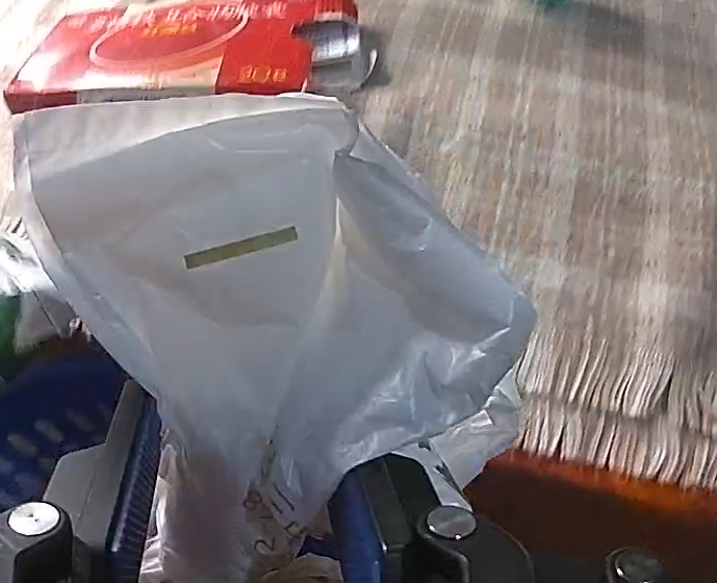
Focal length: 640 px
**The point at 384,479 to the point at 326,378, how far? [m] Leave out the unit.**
0.018

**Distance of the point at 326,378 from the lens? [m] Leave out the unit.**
0.097

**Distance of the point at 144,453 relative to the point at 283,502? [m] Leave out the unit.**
0.024

